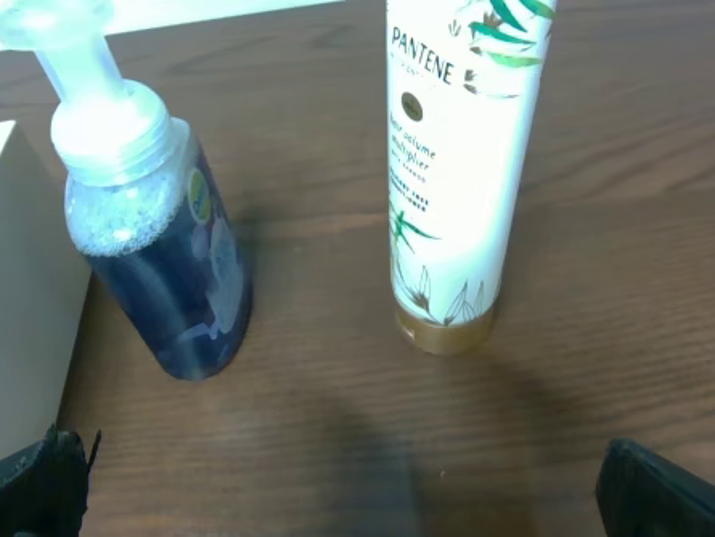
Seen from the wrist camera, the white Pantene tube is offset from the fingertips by 33 mm right.
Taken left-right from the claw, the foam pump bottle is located 71 mm left.
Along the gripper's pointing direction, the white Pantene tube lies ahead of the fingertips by 80 mm.
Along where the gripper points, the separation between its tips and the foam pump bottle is 111 mm.
